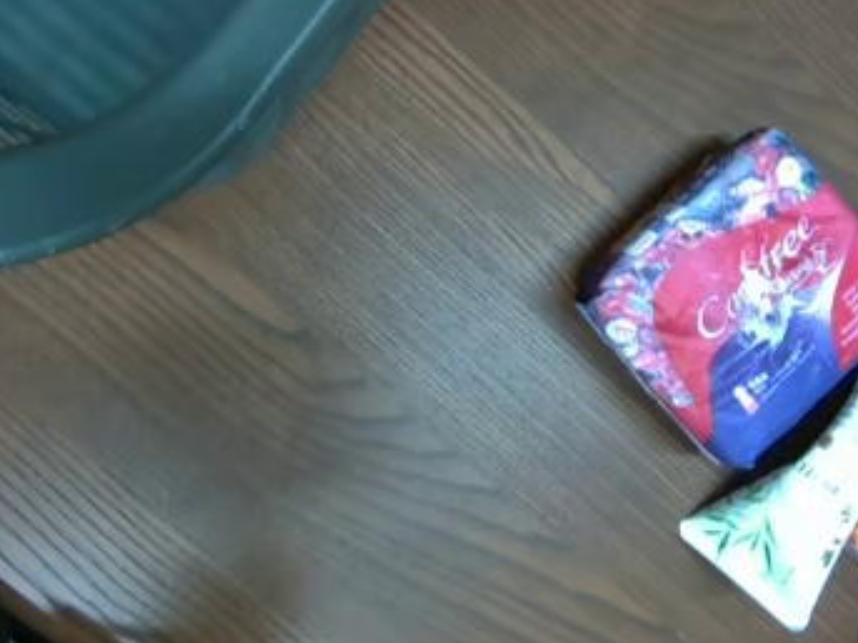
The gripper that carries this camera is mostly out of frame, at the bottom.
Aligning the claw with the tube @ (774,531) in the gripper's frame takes 0.178 metres right and 0.192 metres down.
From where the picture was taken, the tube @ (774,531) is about 0.407 metres away.
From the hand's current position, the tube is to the right.
